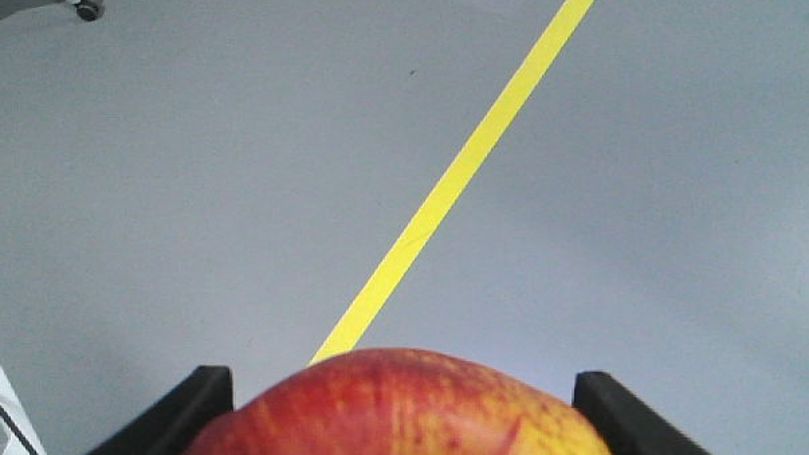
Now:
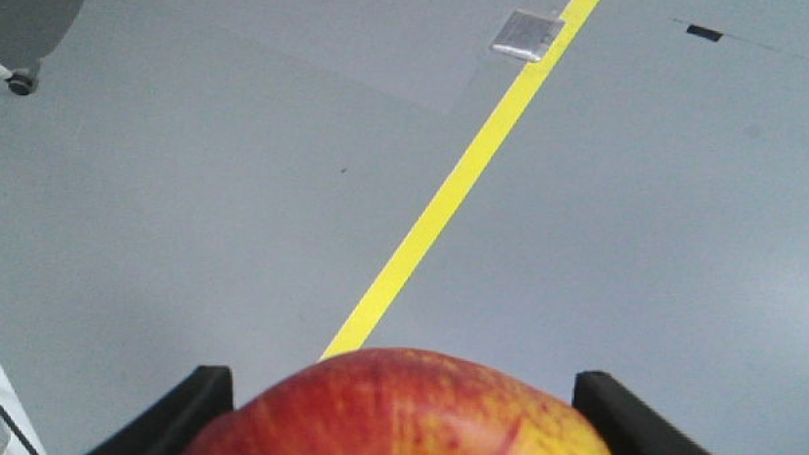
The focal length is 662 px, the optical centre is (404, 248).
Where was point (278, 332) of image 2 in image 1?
[359, 215]
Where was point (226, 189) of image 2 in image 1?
[298, 94]
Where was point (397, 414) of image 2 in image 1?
moved
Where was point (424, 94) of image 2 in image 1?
[489, 0]
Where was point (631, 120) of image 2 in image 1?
[694, 12]
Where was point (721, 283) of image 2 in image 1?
[789, 149]
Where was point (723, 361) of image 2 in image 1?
[795, 215]
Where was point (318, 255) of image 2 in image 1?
[393, 147]
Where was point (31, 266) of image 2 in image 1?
[111, 171]
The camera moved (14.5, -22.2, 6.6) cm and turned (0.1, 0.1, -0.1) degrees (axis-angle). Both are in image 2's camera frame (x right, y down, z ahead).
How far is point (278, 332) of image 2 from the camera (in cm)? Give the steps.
In image 1: (359, 215)
Lens distortion: small
With the camera's turn undone = (359, 215) rotated by (-0.1, -0.1, 0.1) degrees = (358, 216)
Parallax in y = 216 - 332 = -116 px
Pixels from centre = 216 - 248 = -32 px
Depth = (focal length · move down - pixels from centre · move ahead) / parallax = (662 · (-22.2) - (-32) · 6.6) / (-116) = (-14696.4 - (-211.2)) / (-116) = -14485.2 / (-116) = 124.9 cm
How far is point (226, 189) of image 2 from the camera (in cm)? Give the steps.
In image 1: (298, 94)
Lens distortion: small
With the camera's turn undone = (298, 94) rotated by (-0.1, -0.1, 0.1) degrees = (297, 95)
Parallax in y = 95 - 189 = -94 px
Pixels from centre = 95 - 248 = -153 px
Depth = (focal length · move down - pixels from centre · move ahead) / parallax = (662 · (-22.2) - (-153) · 6.6) / (-94) = (-14696.4 - (-1009.8)) / (-94) = -13686.6 / (-94) = 145.6 cm
